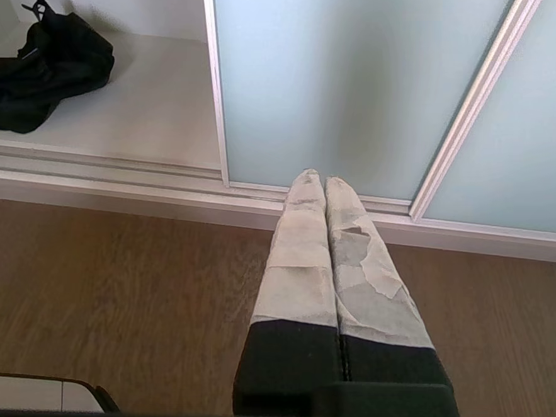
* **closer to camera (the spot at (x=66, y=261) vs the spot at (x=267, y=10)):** the spot at (x=267, y=10)
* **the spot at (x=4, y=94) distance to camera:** 893 millimeters
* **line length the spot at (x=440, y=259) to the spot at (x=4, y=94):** 1027 millimeters
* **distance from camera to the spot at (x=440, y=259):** 893 millimeters
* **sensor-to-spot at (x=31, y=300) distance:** 792 millimeters
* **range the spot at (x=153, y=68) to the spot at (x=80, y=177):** 402 millimeters
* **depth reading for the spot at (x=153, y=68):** 1117 millimeters
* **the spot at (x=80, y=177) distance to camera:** 889 millimeters
